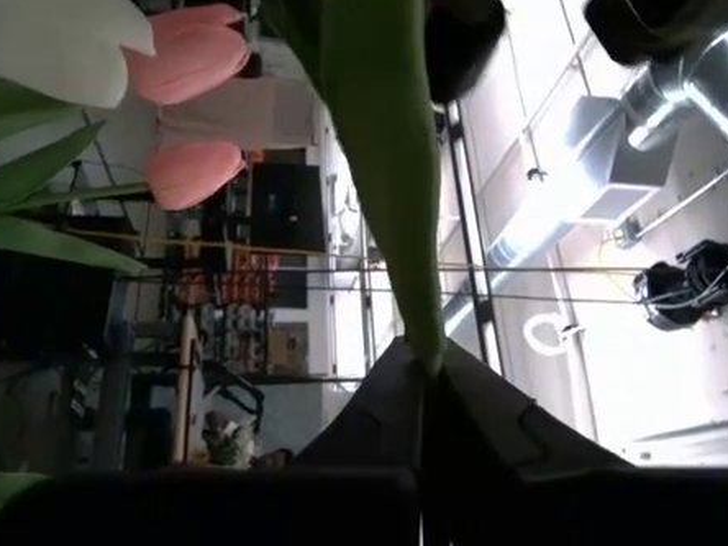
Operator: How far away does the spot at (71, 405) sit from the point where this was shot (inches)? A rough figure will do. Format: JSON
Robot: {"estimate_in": 104}
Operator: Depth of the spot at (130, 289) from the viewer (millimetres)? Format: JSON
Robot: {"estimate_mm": 2471}
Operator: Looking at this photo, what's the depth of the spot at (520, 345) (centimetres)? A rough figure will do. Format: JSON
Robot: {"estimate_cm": 352}
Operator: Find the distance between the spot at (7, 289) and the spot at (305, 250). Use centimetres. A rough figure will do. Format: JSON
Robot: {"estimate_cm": 132}
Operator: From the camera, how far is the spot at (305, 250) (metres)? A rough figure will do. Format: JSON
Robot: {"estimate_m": 2.81}
